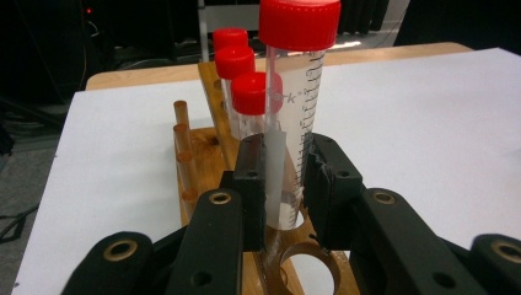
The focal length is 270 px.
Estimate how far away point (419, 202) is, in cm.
23.9
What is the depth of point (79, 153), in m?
0.26
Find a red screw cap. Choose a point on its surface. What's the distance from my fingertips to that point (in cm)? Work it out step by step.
Where the fingertips would meet: pixel (283, 165), depth ≈ 11.4 cm
Red screw cap: pixel (229, 36), depth ≈ 15.4 cm
Ahead = object depth - fingertip depth = 15.4 - 11.4 = 4.0 cm
Right of the fingertips ≈ -2.8 cm
Down from the fingertips ≈ -7.2 cm
Total distance = sqrt(ahead^2 + right^2 + down^2) = sqrt(4.0^2 + (-2.8)^2 + (-7.2)^2) = 8.7 cm
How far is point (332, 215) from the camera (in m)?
0.08
